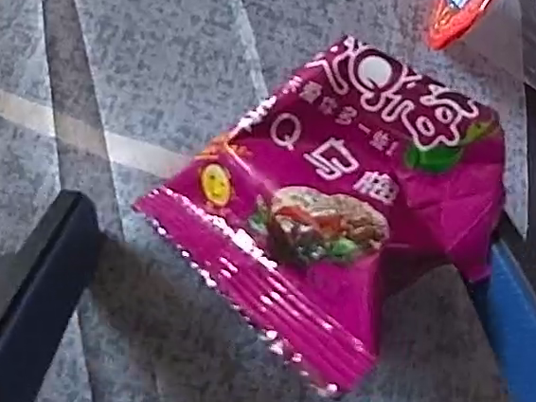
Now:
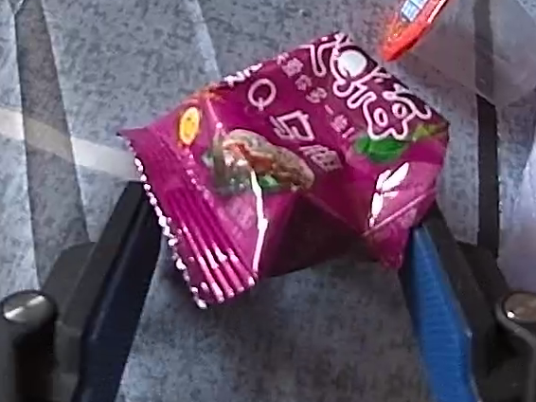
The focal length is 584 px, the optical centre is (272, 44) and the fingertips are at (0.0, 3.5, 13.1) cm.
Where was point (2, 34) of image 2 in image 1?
[30, 22]
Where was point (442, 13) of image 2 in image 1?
[494, 0]
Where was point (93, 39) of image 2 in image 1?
[126, 26]
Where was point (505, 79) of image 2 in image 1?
out of view
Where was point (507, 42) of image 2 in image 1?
out of view
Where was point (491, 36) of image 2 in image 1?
out of view
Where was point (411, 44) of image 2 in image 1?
[461, 31]
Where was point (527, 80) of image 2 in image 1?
out of view
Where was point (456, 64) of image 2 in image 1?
[504, 52]
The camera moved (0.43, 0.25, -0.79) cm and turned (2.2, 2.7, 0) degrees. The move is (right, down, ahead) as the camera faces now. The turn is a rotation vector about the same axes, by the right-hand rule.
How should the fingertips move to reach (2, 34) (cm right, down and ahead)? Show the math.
Same point in image 1: (30, 22)
Lens distortion: large, but it mostly cancels out here
Without the rotation = (30, 22) rotated by (-2.2, -2.7, 0) degrees = (-3, 44)
Parallax in y = 44 - 34 = 10 px
Pixels from centre = 44 - 44 = 0 px
Depth = (focal length * move down - pixels from centre * move ahead) / parallax = (584 * 0.25 - 0 * (-0.79)) / 10 = (146 - 0) / 10 = 146 / 10 = 14.6 cm
Right of the camera ~ -7.3 cm
Down from the camera ~ -0.3 cm
From the fingertips = (right, down, depth) - fingertips = (-7.3, -0.3, 14.6) - (0.0, 3.5, 13.1) = (-7.3, -3.8, 1.5) cm
Would the fingertips close on that exact spot? no
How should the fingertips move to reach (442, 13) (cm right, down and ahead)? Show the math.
Same point in image 1: (494, 0)
Lens distortion: too large to triangulate
Estimated depth ~ 15.1 cm
Right of the camera ~ 4.6 cm
Down from the camera ~ -0.8 cm
From the fingertips = (right, down, depth) - fingertips = (4.6, -0.8, 15.1) - (0.0, 3.5, 13.1) = (4.6, -4.3, 2.0) cm
Would the fingertips close on that exact spot? no
